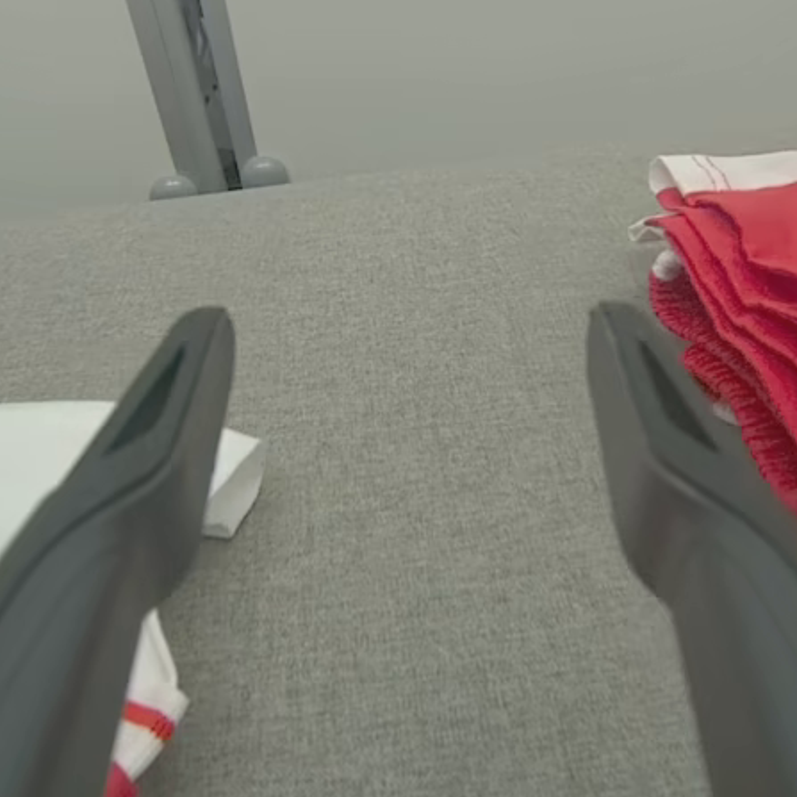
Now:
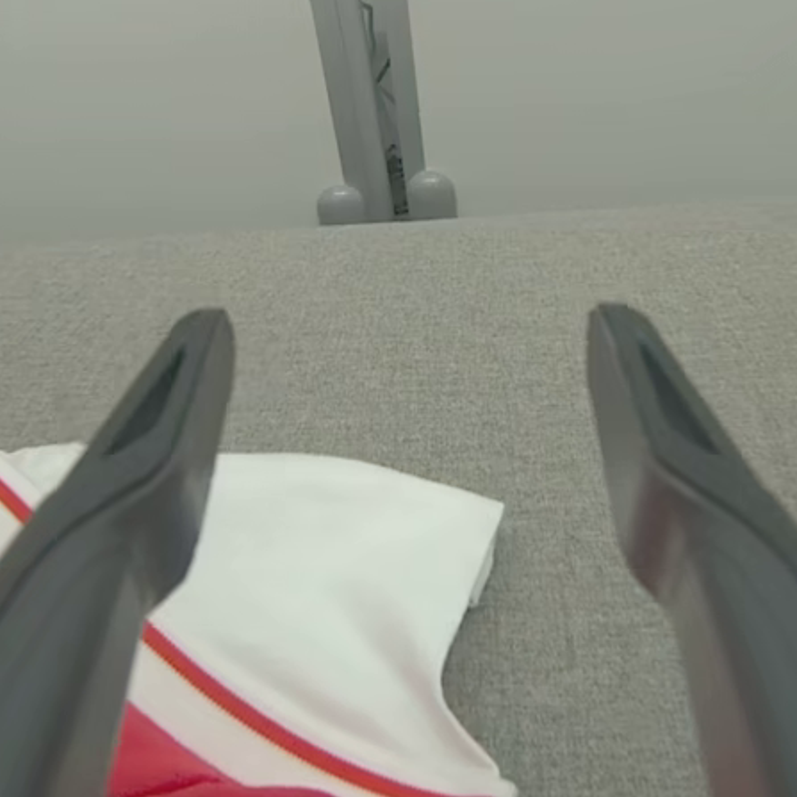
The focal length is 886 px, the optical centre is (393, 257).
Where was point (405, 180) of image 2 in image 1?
[239, 169]
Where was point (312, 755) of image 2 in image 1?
hidden
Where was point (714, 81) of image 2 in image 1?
[524, 55]
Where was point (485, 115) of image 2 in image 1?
[311, 98]
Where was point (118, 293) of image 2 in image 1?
out of view
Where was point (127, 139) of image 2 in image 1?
out of view
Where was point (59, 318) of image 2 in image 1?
out of view
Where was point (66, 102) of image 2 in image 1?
out of view
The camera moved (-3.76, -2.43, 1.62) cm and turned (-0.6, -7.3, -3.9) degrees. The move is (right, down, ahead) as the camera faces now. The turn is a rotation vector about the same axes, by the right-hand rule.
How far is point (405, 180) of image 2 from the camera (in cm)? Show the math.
In image 1: (239, 169)
Lens distortion: small
With the camera's turn undone = (239, 169) rotated by (0.6, 7.3, 3.9) degrees = (360, 155)
Disparity in x = 360 - 405 = -45 px
Pixels from centre = 360 - 393 = -33 px
Depth = (focal length * move right - pixels from centre * move ahead) / disparity = (886 * (-3.76) - (-33) * 1.62) / (-45) = (-3331.36 - (-53.46)) / (-45) = -3277.9 / (-45) = 72.8 cm
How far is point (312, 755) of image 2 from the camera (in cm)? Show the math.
In image 1: hidden, so can't triangulate
Depth: about 17.0 cm
